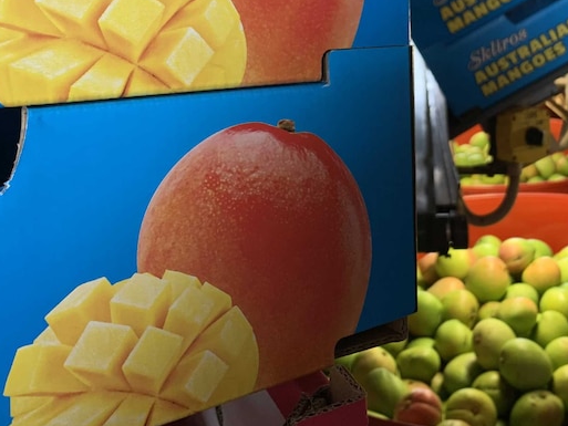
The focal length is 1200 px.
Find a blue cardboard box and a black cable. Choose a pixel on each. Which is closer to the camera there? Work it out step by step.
Blue cardboard box: pixel (556, 26), depth: about 185.9 cm
Black cable: pixel (502, 206), depth: about 217.3 cm
Depths: 185.9 < 217.3
Closer: blue cardboard box
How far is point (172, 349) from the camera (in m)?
1.164
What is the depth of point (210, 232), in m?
1.177
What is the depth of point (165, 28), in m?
1.144
